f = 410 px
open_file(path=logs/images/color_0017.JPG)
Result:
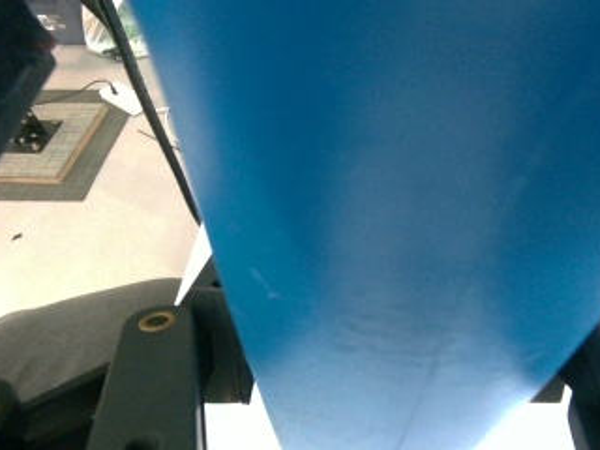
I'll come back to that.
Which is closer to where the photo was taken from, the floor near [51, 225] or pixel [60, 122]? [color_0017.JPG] the floor near [51, 225]
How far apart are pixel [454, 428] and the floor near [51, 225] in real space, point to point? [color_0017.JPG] 1.40m
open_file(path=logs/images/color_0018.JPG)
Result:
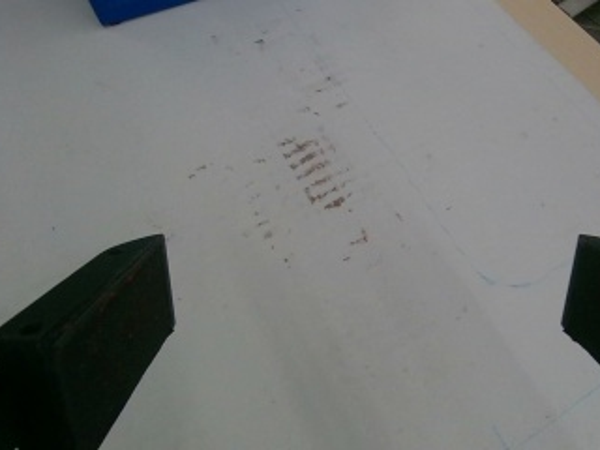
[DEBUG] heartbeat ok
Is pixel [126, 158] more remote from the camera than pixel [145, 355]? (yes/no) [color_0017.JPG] yes
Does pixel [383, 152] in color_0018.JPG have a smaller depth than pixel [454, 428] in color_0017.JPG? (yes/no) no
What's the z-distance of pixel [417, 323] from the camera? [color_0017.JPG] 0.05m
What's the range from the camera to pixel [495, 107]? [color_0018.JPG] 0.34m
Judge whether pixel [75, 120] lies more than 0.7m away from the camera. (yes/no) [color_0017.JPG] yes
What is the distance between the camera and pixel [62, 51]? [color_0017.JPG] 1.92m
